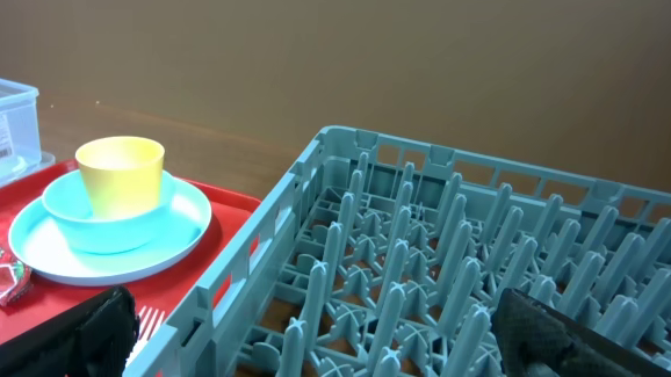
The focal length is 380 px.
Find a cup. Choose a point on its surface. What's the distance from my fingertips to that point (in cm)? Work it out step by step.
Where the fingertips would meet: at (313, 305), depth ≈ 9.5 cm
Cup: at (121, 174), depth ≈ 33.4 cm
Forward = object depth − fingertip depth = 33.4 − 9.5 = 23.9 cm
Right of the fingertips ≈ -17.2 cm
Down from the fingertips ≈ -2.8 cm
Total distance = √(forward² + right² + down²) = √(23.9² + (-17.2)² + (-2.8)²) = 29.6 cm
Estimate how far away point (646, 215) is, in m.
0.435
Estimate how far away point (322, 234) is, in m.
0.410
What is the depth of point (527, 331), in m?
0.081
